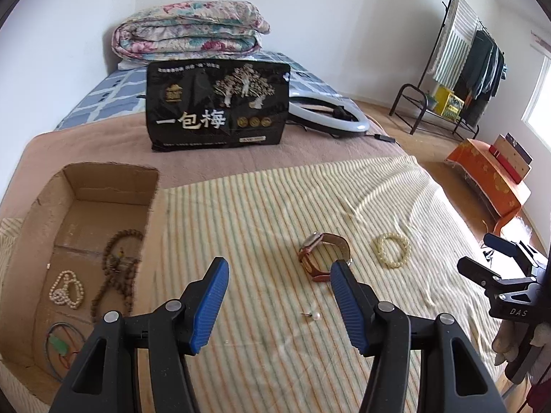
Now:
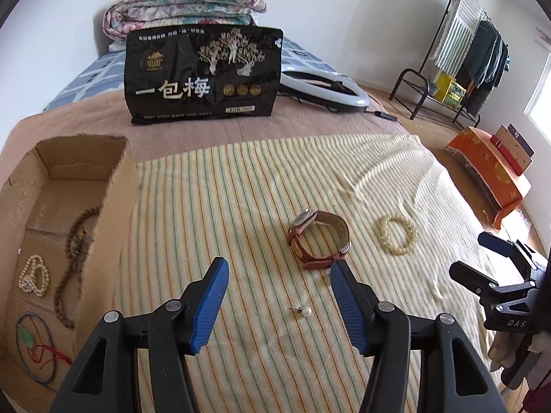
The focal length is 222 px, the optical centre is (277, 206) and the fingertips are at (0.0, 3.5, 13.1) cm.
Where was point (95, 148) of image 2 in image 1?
[126, 176]
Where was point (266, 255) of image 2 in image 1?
[282, 271]
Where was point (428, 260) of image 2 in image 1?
[421, 272]
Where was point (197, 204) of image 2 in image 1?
[221, 227]
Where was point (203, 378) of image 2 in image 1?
[232, 373]
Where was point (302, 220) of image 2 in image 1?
[311, 241]
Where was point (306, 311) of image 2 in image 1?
[315, 315]
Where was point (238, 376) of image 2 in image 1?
[261, 371]
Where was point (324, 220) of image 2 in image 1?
[329, 240]
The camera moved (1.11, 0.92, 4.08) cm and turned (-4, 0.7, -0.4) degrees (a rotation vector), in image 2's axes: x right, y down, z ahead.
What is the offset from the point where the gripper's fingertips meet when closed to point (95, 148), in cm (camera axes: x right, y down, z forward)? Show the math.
Match in image 1: (126, 176)
Lens distortion: too large to triangulate
Estimated depth ≈ 16.6 cm
Right of the camera ≈ -18.9 cm
Down from the camera ≈ -6.1 cm
From the fingertips = (right, down, depth) - fingertips = (-18.9, -6.1, 16.6) - (0.0, 3.5, 13.1) = (-18.9, -9.6, 3.5) cm
Is that point where the fingertips would close? no
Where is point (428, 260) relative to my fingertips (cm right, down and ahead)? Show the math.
Match in image 1: (421, 272)
Lens distortion: noticeable, but triangulation still works here
Corrected for the turn = (421, 272) rotated by (4, -0.7, 0.4) degrees = (414, 256)
Parallax in x = 414 - 428 = -14 px
Pixels from centre = 414 - 277 = 137 px
Depth = (focal length * move right - pixels from centre * move ahead) / parallax = (222 * 1.11 - 137 * 4.08) / (-14) = (246.42 - 558.96) / (-14) = -312.54 / (-14) = 22.3 cm
Right of the camera ≈ 18.7 cm
Down from the camera ≈ 6.7 cm
From the fingertips = (right, down, depth) - fingertips = (18.7, 6.7, 22.3) - (0.0, 3.5, 13.1) = (18.7, 3.2, 9.2) cm
Is that point where the fingertips would close? no
